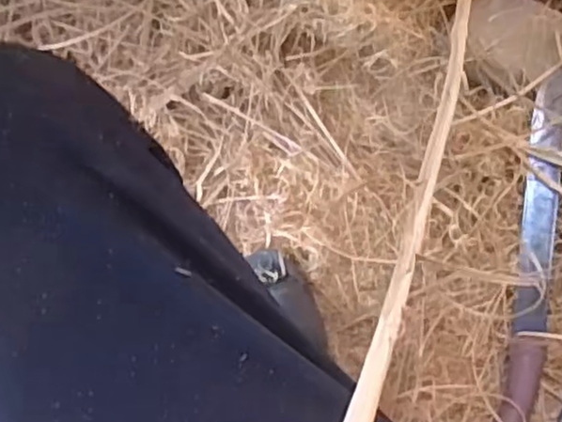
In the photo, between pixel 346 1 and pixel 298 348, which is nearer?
pixel 298 348

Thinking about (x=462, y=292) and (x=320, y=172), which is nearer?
(x=462, y=292)

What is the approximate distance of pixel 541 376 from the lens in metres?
0.681

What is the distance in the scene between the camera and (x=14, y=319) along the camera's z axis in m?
0.330

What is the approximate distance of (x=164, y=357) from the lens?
1.095 ft

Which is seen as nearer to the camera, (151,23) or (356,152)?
(356,152)

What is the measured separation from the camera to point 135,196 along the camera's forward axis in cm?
34.6

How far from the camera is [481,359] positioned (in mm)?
676

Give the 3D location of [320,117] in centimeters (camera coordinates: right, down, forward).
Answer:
(4.6, -10.7, 80.6)

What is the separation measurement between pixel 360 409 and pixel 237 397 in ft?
0.198

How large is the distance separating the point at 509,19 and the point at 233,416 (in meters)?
0.587

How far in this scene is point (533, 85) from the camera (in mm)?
731

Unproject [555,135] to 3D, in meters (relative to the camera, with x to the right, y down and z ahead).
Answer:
(0.287, -0.078, 0.706)

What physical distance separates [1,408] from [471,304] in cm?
46.2

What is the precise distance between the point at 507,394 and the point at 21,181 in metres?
0.506

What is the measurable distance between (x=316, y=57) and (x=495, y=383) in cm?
42.0

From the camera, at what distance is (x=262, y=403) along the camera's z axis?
13.37 inches

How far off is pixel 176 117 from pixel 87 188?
1.646ft

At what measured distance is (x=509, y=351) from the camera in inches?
26.62

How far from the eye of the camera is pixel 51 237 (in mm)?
333

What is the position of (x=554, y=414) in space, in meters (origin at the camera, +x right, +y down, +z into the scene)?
(0.270, 0.201, 0.678)

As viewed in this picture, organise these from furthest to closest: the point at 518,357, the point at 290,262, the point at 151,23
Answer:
the point at 151,23, the point at 290,262, the point at 518,357

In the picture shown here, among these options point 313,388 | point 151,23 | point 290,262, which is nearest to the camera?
point 313,388
